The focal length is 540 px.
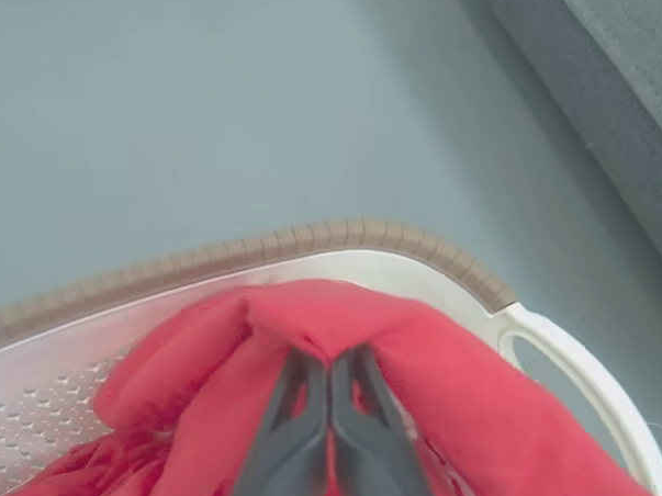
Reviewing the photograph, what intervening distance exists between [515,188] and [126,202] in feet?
0.912

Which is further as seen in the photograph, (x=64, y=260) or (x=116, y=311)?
(x=64, y=260)

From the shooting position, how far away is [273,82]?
0.467 metres

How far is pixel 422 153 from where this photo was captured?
0.407 metres

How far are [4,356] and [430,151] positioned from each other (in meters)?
0.307

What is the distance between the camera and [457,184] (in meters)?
0.386

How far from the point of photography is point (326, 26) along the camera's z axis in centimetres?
50.8

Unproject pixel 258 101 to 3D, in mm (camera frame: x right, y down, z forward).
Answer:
(-59, -119, 456)

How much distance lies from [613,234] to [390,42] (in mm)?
252

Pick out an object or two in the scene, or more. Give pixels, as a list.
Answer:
- clothing (504, 426)

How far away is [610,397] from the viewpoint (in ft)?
0.484

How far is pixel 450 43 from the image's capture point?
1.576ft

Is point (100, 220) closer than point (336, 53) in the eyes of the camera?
Yes

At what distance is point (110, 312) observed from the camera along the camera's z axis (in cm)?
20.3

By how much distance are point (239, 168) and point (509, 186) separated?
202 millimetres

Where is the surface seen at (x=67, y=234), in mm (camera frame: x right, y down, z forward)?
(-180, -9, 372)

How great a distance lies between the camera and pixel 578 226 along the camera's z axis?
0.381 meters

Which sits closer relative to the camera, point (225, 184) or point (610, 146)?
point (610, 146)
